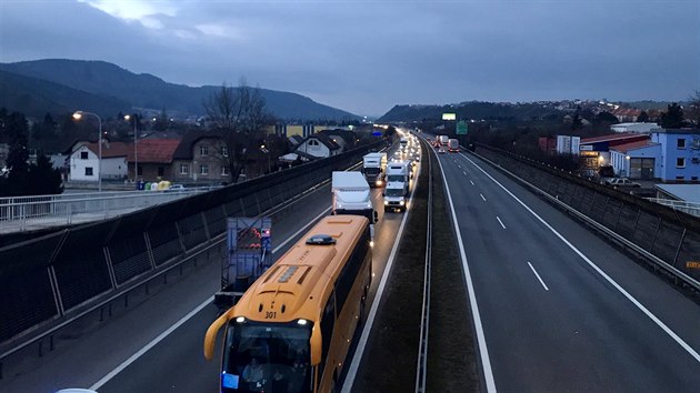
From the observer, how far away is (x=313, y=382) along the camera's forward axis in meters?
9.84

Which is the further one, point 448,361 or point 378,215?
point 378,215

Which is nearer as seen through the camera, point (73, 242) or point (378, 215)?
point (73, 242)

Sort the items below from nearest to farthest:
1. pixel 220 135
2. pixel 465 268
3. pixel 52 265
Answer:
pixel 52 265, pixel 465 268, pixel 220 135

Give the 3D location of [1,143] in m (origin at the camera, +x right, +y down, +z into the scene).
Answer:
(-42.01, -6.36, 73.69)

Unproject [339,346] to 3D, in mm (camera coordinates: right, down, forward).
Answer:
(-213, 3041, 12344)

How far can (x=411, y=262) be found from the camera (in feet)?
81.4

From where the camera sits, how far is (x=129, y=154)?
231ft

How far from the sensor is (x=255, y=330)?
32.6 ft

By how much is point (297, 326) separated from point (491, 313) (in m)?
9.65

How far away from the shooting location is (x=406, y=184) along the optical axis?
4378cm

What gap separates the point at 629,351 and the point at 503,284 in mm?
6589

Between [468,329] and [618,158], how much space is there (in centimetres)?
6705

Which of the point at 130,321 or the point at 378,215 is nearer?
the point at 130,321

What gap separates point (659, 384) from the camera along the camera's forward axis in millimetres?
13016

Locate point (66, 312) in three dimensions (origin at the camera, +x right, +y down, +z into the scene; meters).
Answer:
(-7.35, 3.01, 15.82)

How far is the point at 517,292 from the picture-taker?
20.3 metres

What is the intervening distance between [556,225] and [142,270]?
2306 cm

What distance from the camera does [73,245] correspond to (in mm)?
16453

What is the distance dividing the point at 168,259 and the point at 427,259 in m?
10.0

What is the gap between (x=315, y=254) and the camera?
13875mm

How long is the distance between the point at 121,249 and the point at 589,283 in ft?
52.1

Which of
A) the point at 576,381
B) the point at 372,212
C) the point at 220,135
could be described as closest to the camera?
the point at 576,381
